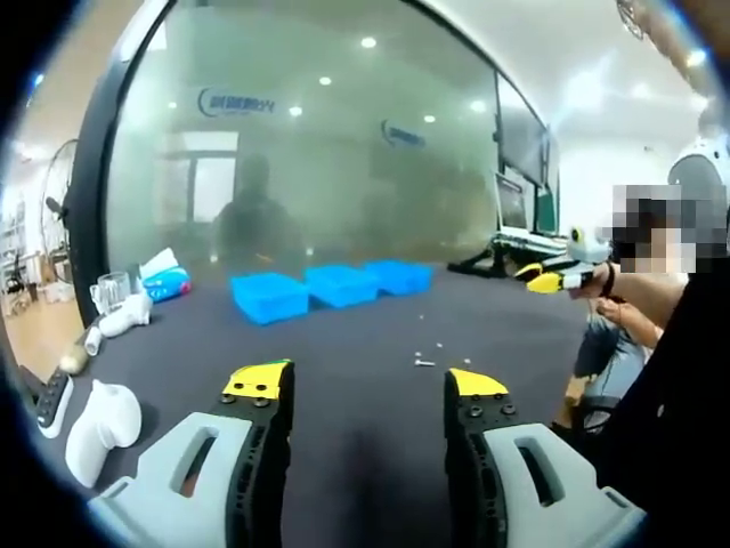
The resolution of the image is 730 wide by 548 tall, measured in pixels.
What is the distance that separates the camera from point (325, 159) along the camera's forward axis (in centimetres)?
69.7

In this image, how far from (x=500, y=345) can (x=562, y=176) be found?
2.454 m

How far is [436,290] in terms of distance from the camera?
642 mm

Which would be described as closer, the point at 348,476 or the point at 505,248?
the point at 348,476

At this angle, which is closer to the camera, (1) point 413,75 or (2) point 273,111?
(2) point 273,111

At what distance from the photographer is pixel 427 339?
14.55 inches

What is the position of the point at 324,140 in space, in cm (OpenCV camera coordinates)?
(-15.1, -40.7, 68.3)

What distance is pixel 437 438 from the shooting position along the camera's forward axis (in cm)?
17.2

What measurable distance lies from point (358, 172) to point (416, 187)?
0.269 m

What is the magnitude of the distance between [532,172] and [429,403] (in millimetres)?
1060

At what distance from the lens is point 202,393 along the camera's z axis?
0.677 feet

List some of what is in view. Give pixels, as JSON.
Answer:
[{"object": "frosted glass wall", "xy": [319, 148]}, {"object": "clear cup", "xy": [112, 289]}]

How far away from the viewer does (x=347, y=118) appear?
0.707m

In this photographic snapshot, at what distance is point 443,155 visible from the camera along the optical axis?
3.208ft

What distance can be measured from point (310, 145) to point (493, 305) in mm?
678

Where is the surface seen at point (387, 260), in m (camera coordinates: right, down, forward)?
(0.056, -0.031, 0.897)

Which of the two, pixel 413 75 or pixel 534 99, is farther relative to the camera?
pixel 534 99

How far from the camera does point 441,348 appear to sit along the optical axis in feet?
1.108
